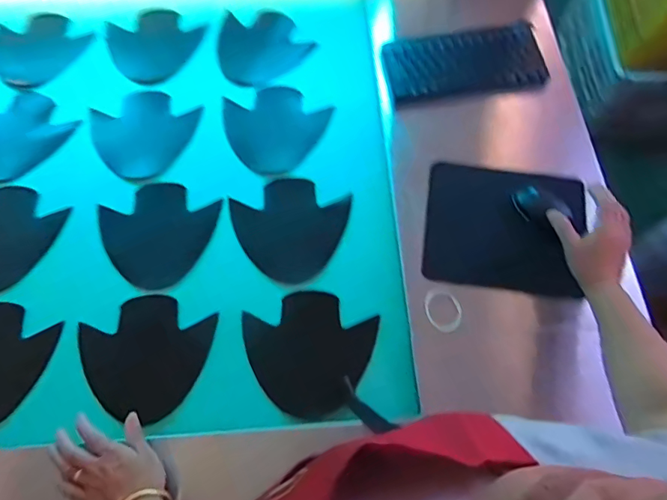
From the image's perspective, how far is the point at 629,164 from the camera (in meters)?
1.811

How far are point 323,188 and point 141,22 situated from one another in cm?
53.5

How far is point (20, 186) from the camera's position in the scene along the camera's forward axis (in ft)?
2.650

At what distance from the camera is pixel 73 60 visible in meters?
0.915

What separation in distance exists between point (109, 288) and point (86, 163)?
0.244 metres

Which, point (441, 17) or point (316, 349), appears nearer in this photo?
point (316, 349)

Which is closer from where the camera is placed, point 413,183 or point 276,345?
point 276,345

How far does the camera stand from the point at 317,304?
721 millimetres

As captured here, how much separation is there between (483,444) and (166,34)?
95.2cm

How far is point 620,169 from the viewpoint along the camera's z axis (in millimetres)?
1834

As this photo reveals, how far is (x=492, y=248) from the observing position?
0.777 m

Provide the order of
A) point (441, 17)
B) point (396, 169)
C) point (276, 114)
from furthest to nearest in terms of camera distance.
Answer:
1. point (441, 17)
2. point (276, 114)
3. point (396, 169)

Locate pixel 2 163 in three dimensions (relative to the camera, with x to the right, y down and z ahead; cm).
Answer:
(-58.7, -15.4, 82.9)

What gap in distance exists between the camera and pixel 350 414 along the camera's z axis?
0.645m

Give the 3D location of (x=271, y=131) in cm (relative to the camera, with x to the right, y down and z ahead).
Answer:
(-11.2, -21.5, 84.6)

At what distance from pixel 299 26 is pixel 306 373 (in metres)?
0.678

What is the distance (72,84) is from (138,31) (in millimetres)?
169

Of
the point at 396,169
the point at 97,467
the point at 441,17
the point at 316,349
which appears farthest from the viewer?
the point at 441,17

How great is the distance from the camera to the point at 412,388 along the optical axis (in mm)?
649

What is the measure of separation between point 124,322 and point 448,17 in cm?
101.2

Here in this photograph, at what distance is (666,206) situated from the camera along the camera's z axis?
1758mm

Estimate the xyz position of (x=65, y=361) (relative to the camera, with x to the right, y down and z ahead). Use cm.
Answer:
(-40.1, 16.8, 69.8)

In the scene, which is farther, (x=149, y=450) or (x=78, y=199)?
(x=78, y=199)
